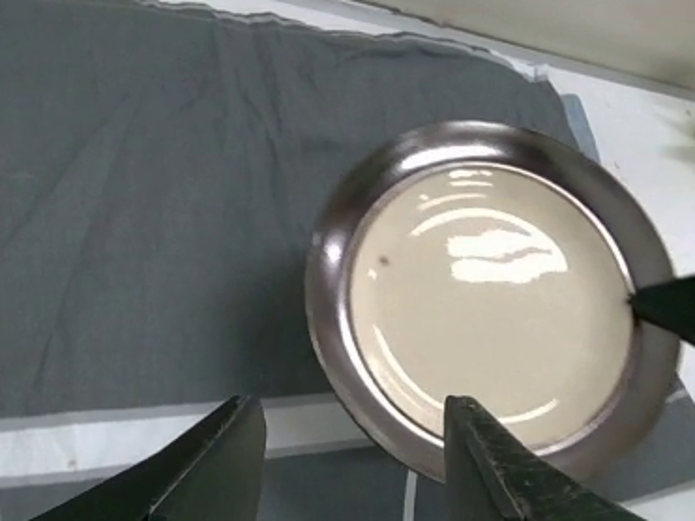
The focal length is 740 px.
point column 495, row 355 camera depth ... 0.413 m
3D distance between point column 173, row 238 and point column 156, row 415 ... 0.116 m
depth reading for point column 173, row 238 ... 0.470 m
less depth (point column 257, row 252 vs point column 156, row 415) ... point column 156, row 415
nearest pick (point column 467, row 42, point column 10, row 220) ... point column 10, row 220
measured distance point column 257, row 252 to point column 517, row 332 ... 0.179 m
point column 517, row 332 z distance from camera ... 0.421 m
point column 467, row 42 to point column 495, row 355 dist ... 0.427 m
